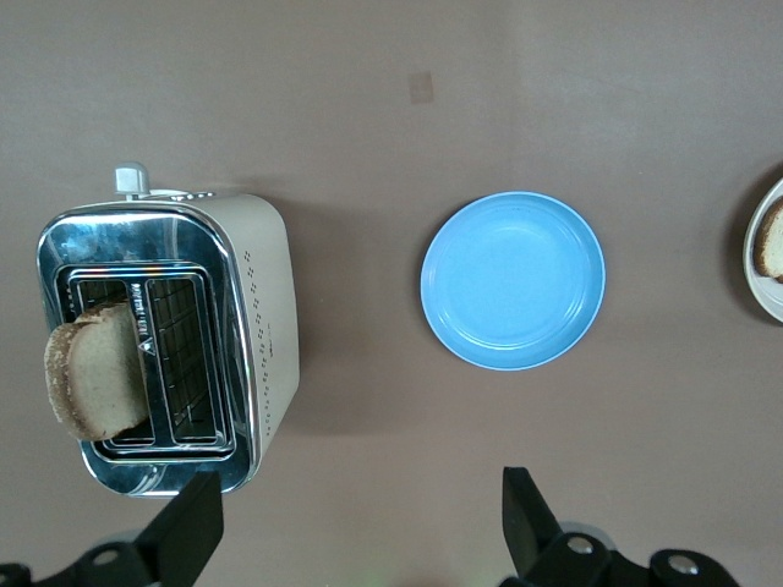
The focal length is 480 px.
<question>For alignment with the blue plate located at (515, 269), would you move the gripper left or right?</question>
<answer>right</answer>
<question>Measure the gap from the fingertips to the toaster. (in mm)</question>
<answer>244</answer>
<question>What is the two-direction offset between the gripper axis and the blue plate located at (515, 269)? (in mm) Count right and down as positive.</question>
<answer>[143, -62]</answer>
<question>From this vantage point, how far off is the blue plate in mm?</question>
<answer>524</answer>
